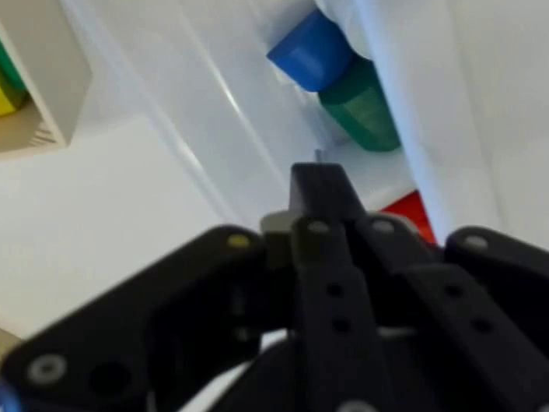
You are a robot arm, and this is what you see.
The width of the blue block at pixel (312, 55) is 1.3 inches.
